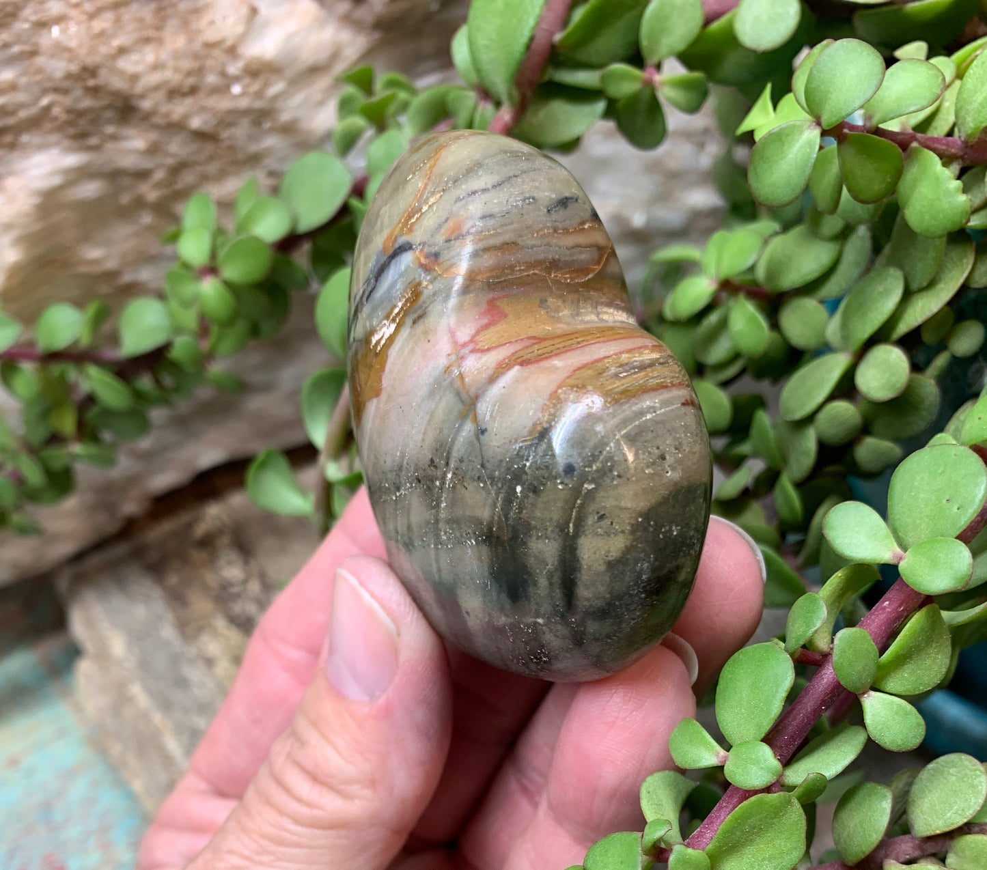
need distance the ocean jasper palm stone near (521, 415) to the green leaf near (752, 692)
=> It's about 1.7 in.
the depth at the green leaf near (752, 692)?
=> Around 5.6 in.
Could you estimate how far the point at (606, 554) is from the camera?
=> Roughly 5.8 in.
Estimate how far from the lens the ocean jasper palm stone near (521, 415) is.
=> 5.9 in or so.
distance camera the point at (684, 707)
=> 6.6 in or so.
